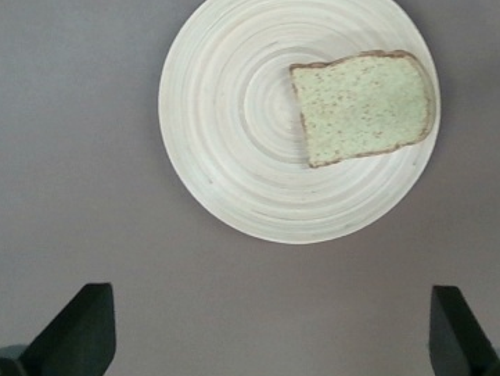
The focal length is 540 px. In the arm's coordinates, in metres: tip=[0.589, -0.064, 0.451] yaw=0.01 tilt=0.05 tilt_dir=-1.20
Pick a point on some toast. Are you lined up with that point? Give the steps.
Toast: at (364, 108)
Spot straight below the gripper: (290, 115)
Error right in the image ≈ 0.080 m
Error up in the image ≈ 0.009 m
Image right, in the arm's axes = (cos(yaw), sin(yaw)) = (cos(0.01), sin(0.01)) = (1.000, 0.010)
Image up, in the arm's axes = (-sin(yaw), cos(yaw)) = (-0.010, 1.000)
Move = error right · image right + error up · image up = 0.080 · (1.000, 0.010) + 0.009 · (-0.010, 1.000) = (0.080, 0.010) m
Goal = tip + move = (0.589, -0.064) + (0.080, 0.010) = (0.669, -0.054) m
Distance to move = √(0.080² + 0.010²) = 0.081 m
Lined up (within 0.02 m)? 0.081 ≥ 0.02, so no
